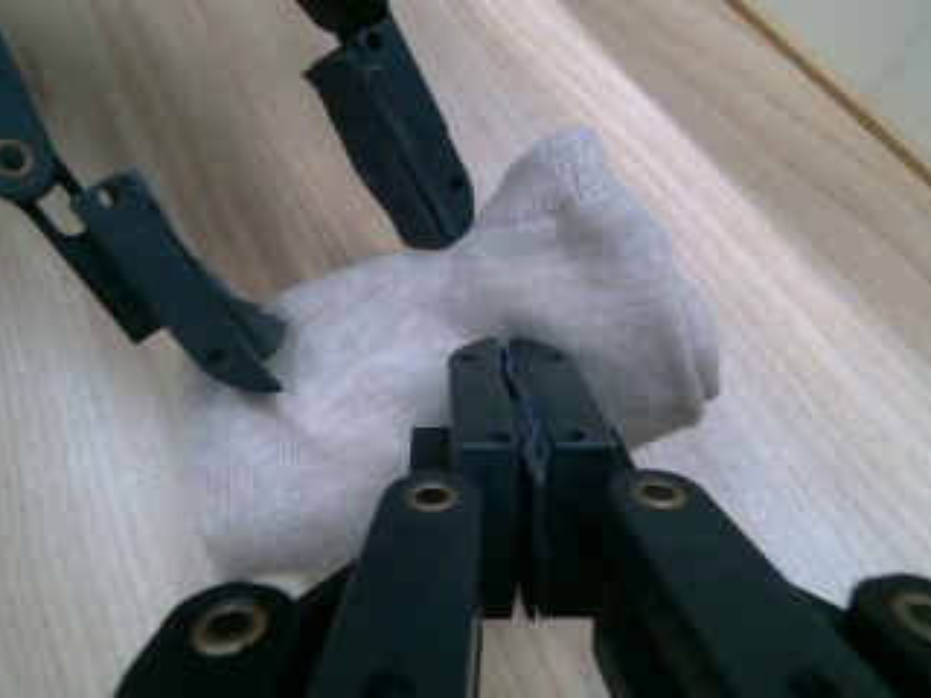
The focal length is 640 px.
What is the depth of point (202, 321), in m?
0.095
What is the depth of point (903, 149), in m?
0.156
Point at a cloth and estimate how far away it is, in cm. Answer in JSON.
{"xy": [560, 277], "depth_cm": 9.1}
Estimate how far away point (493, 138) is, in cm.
16.3
